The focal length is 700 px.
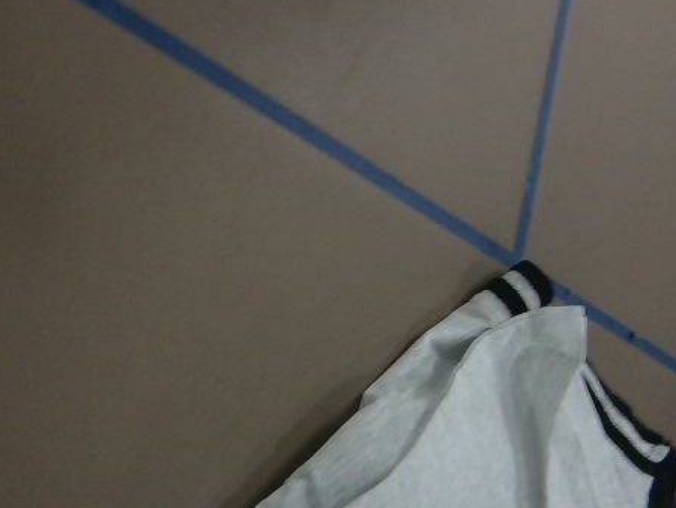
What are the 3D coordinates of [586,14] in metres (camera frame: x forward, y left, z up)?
(0.393, -0.140, 0.135)

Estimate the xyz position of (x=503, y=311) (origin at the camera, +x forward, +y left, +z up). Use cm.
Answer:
(32.1, -7.6, -2.7)

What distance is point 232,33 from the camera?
0.862 ft

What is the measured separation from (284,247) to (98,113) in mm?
81

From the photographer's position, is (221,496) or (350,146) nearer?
(221,496)

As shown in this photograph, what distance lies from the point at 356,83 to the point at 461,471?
167 mm

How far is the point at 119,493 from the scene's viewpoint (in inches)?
9.05

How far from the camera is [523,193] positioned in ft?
1.111

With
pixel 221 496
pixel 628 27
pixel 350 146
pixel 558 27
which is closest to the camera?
pixel 221 496

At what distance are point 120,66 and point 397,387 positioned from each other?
161 mm

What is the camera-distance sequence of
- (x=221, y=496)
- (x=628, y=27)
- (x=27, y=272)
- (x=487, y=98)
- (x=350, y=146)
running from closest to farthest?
(x=27, y=272) < (x=221, y=496) < (x=350, y=146) < (x=487, y=98) < (x=628, y=27)

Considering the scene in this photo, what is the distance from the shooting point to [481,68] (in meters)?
0.329

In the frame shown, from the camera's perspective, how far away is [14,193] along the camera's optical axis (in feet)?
0.732

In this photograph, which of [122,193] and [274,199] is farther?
[274,199]

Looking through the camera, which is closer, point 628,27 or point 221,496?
point 221,496

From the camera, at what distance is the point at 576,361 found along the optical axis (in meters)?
0.338

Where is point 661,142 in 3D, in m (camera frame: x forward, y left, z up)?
(0.452, -0.210, 0.073)

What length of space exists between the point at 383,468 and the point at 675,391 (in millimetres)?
265

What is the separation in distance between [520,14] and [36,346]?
271mm

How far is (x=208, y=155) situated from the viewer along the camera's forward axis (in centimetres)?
25.3

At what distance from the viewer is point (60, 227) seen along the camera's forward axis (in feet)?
0.750

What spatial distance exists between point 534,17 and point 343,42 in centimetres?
12.4

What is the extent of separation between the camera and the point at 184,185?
0.815ft
